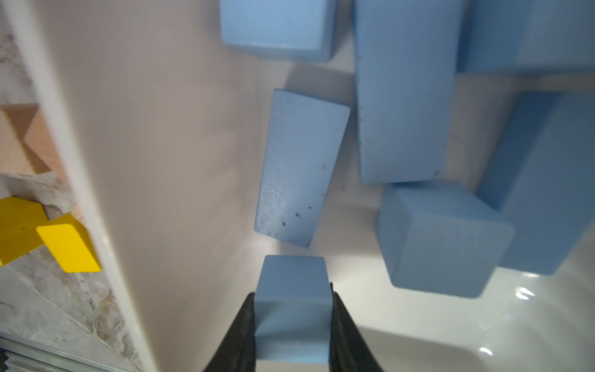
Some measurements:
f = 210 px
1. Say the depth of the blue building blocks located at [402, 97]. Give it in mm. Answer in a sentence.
Its depth is about 67 mm.
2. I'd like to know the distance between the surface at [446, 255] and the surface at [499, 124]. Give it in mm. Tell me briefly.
roughly 52 mm
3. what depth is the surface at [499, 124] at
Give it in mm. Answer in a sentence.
It's 79 mm away.
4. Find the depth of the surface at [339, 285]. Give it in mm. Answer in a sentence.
The surface at [339, 285] sits about 122 mm away.
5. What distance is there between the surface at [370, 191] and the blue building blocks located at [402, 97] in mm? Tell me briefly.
Around 42 mm, point to point.
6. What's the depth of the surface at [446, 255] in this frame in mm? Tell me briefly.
About 69 mm from the camera.
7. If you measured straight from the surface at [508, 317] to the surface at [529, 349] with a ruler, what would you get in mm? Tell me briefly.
Roughly 13 mm in a straight line.
